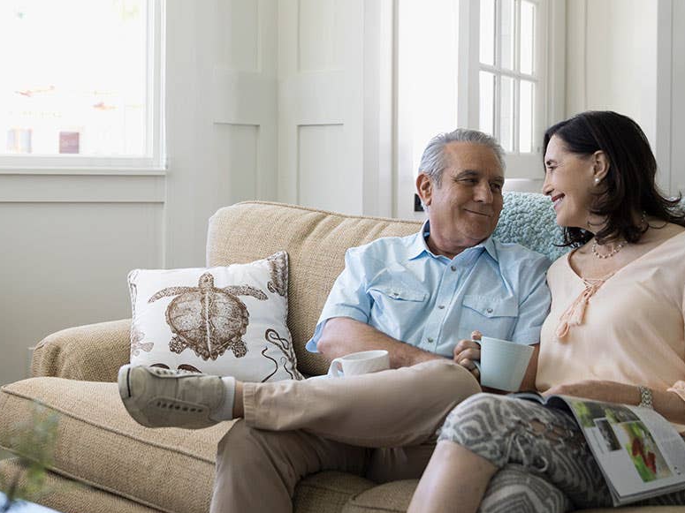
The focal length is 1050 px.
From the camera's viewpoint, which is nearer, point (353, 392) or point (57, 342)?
point (353, 392)

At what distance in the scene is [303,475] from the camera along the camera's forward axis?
1899 mm

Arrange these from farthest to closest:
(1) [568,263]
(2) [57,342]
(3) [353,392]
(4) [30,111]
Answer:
(4) [30,111] > (2) [57,342] > (1) [568,263] > (3) [353,392]

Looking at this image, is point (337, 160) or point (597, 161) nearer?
point (597, 161)

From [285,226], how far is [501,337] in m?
0.75

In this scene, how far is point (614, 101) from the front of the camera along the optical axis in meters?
4.72

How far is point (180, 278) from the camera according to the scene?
2.58 metres

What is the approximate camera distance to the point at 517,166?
4.23 metres

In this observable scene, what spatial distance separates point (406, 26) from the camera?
407 centimetres

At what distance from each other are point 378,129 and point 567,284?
188 cm

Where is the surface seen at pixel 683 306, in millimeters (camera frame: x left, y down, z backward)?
(-611, 90, -1894)

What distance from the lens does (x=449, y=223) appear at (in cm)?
232

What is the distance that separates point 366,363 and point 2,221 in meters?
2.11

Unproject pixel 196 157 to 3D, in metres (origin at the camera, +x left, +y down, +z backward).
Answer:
(0.55, -0.37, -3.95)

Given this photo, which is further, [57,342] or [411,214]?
[411,214]

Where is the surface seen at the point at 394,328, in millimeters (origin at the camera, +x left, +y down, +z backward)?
(-113, 155, -2275)

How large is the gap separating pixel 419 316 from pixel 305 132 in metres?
1.94

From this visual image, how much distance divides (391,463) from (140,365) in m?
0.55

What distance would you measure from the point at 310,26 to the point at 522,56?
3.13 feet

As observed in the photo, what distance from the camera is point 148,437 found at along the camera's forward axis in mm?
2133

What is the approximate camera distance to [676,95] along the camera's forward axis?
179 inches

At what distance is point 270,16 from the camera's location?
4.17 meters

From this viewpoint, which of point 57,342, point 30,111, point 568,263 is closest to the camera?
point 568,263
